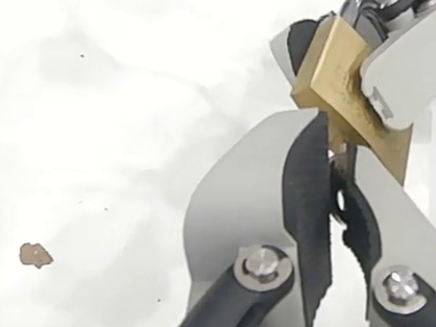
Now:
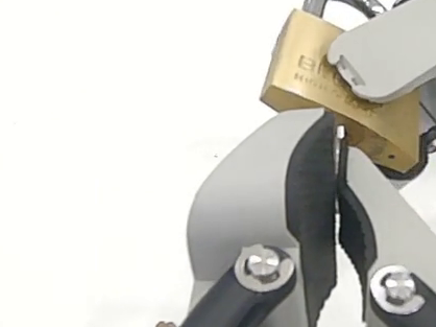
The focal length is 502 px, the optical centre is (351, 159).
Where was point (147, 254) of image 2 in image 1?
[17, 178]
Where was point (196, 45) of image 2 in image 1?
out of view
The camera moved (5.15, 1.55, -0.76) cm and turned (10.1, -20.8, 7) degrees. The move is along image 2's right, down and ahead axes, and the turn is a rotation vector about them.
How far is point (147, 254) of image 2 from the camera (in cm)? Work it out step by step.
In image 1: (17, 178)
Lens distortion: too large to triangulate
Estimated depth: about 28.0 cm
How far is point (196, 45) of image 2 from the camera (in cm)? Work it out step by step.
In image 1: out of view, so can't triangulate
Estimated depth: about 42.0 cm
